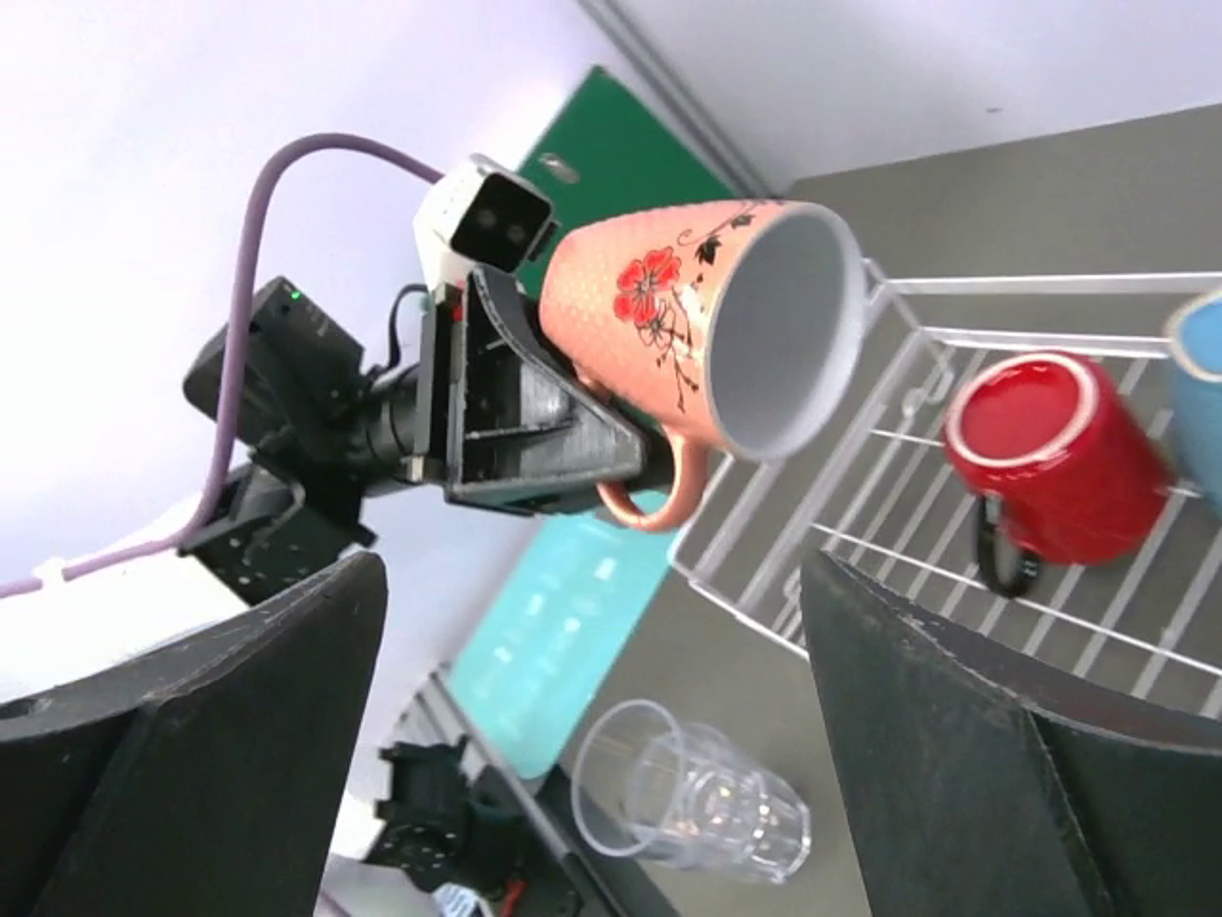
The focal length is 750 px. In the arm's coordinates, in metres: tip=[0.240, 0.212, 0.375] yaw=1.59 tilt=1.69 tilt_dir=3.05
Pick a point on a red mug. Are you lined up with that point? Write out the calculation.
Red mug: at (1041, 434)
Where the gripper would land if lowered vertically: below the picture
Error right in the picture ≈ 0.087 m
Error up in the picture ≈ 0.182 m
Picture right, in the arm's axes = (cos(yaw), sin(yaw)) = (cos(1.59), sin(1.59)) = (-0.019, 1.000)
Picture up, in the arm's axes = (-sin(yaw), cos(yaw)) = (-1.000, -0.019)
Move = error right × picture right + error up × picture up = 0.087 × (-0.019, 1.000) + 0.182 × (-1.000, -0.019) = (-0.184, 0.084) m
Target = tip + move = (0.240, 0.212) + (-0.184, 0.084) = (0.056, 0.296) m
Distance to move = √((-0.184)² + 0.084²) = 0.202 m
Lined up (within 0.02 m)? 0.202 ≥ 0.02, so no
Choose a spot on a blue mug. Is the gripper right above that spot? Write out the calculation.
Blue mug: at (1194, 329)
Where the gripper would land if lowered vertically: below the picture
Error right in the picture ≈ 0.157 m
Error up in the picture ≈ 0.176 m
Picture right, in the arm's axes = (cos(yaw), sin(yaw)) = (cos(1.59), sin(1.59)) = (-0.019, 1.000)
Picture up, in the arm's axes = (-sin(yaw), cos(yaw)) = (-1.000, -0.019)
Move = error right × picture right + error up × picture up = 0.157 × (-0.019, 1.000) + 0.176 × (-1.000, -0.019) = (-0.179, 0.154) m
Target = tip + move = (0.240, 0.212) + (-0.179, 0.154) = (0.061, 0.366) m
Distance to move = √((-0.179)² + 0.154²) = 0.236 m
Lined up (within 0.02 m)? 0.236 ≥ 0.02, so no
